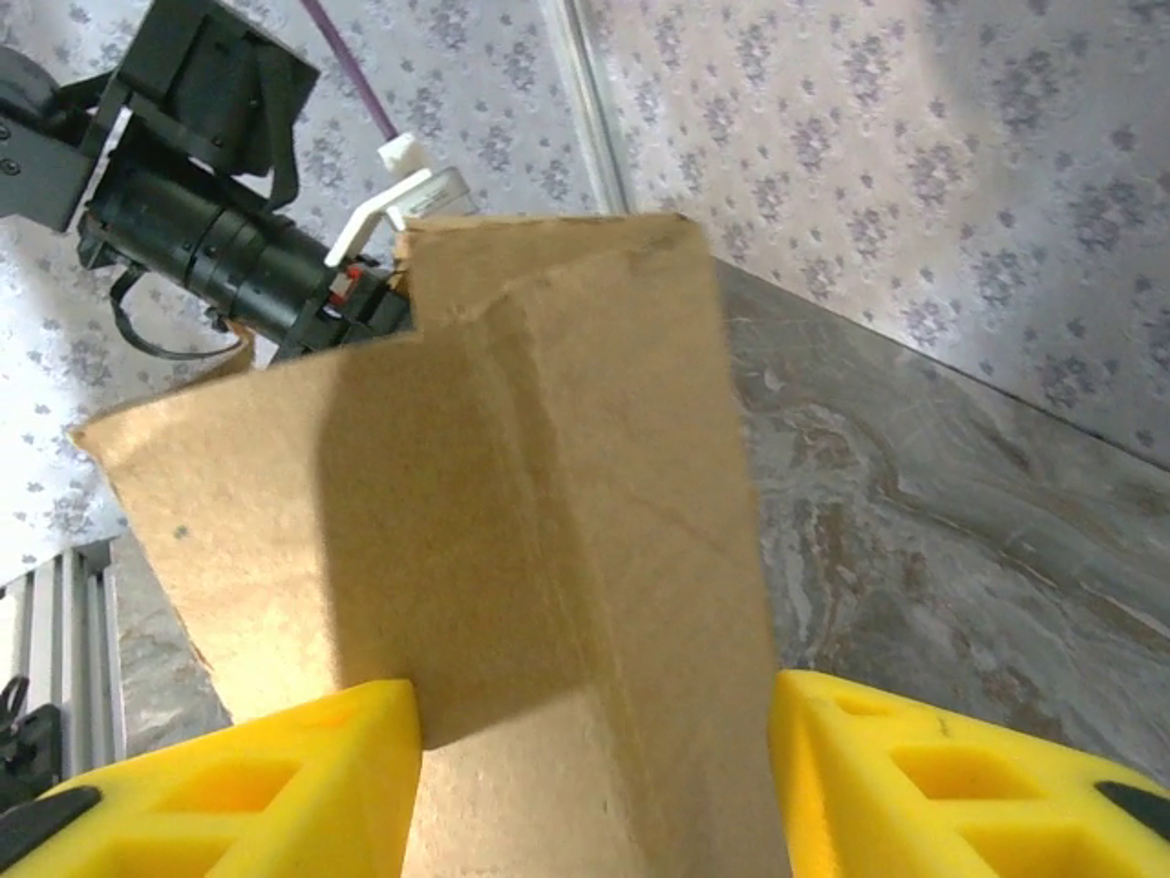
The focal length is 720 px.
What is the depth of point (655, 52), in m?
0.683
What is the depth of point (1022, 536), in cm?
46.4
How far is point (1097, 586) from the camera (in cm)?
42.9
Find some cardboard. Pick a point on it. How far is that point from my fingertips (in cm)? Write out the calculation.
Where the fingertips would meet: pixel (595, 710), depth ~ 9.3 cm
Cardboard: pixel (494, 507), depth ~ 8.5 cm
Forward = object depth - fingertip depth = 8.5 - 9.3 = -0.8 cm
Right of the fingertips ~ -1.2 cm
Down from the fingertips ~ -2.7 cm
Distance = sqrt(forward**2 + right**2 + down**2) = sqrt((-0.8)**2 + (-1.2)**2 + (-2.7)**2) = 3.1 cm
